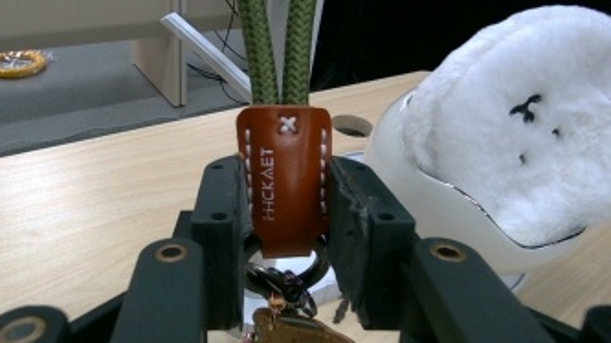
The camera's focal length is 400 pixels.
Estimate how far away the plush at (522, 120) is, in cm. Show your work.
Real size ≈ 12.7 cm
Opposite edges: (522, 11), (522, 244)
Size in the image = 244 − 11 = 233 px
Distance from the camera = focal length × real size ÷ size in the image = 400 × 12.7 ÷ 233 = 21.8 cm
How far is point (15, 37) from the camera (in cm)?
129.3
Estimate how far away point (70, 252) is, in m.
0.262
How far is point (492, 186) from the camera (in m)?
0.218
